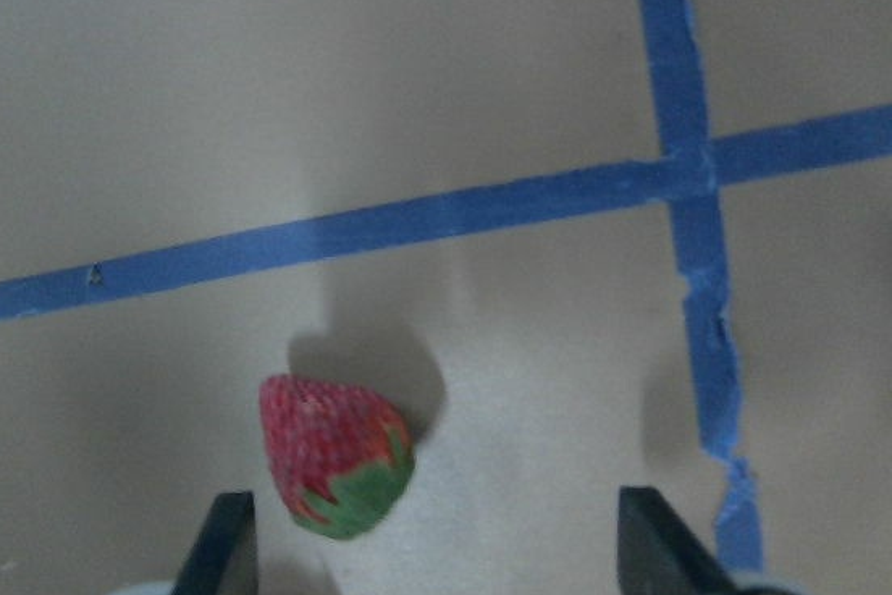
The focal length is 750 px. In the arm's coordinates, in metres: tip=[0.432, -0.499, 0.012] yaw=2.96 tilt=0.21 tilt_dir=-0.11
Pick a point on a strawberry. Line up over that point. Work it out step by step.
Strawberry: pixel (336, 442)
Where the gripper would land: (444, 490)
Gap right in the picture ≈ -0.017 m
Gap up in the picture ≈ 0.021 m
Picture right, in the arm's axes = (cos(yaw), sin(yaw)) = (cos(2.96), sin(2.96)) = (-0.984, 0.181)
Picture up, in the arm's axes = (-sin(yaw), cos(yaw)) = (-0.181, -0.984)
Move = gap right × picture right + gap up × picture up = -0.017 × (-0.984, 0.181) + 0.021 × (-0.181, -0.984) = (0.013, -0.024) m
Target = tip + move = (0.432, -0.499) + (0.013, -0.024) = (0.445, -0.523) m
Length of the move = √(0.013² + (-0.024)²) = 0.027 m
Already lined up (within 0.02 m)? 0.027 ≥ 0.02, so no
